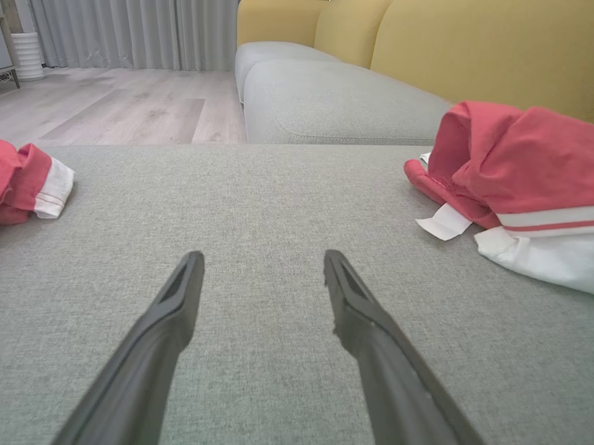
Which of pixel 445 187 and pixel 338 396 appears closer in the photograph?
pixel 338 396

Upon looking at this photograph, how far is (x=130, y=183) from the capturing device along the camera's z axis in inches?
10.70

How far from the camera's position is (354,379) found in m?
0.148

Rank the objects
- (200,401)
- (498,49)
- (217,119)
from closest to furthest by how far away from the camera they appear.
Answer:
1. (200,401)
2. (498,49)
3. (217,119)

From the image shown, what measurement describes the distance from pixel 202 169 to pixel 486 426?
29.2 centimetres

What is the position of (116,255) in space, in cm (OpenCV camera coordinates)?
(-12.0, 2.2, 19.0)

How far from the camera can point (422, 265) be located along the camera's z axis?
215mm

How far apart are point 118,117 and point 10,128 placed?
53.0cm

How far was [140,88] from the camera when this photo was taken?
232.4 cm

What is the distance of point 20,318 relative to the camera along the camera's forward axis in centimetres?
14.4

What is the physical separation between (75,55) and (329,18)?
266.2 centimetres

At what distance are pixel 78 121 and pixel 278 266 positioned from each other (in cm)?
189.7

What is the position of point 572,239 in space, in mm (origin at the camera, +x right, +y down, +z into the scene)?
(179, 11, 210)

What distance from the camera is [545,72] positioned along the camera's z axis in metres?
0.707

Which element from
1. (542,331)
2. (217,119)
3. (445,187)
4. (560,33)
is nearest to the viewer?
(542,331)

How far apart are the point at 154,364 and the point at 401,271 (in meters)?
0.177

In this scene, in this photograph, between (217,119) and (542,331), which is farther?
(217,119)

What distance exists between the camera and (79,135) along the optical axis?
1.370 metres

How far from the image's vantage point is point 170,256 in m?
0.195

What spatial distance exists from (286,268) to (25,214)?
0.672ft

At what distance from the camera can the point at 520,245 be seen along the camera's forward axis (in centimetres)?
22.2

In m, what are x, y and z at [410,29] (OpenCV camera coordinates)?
(0.434, -0.742, 1.232)
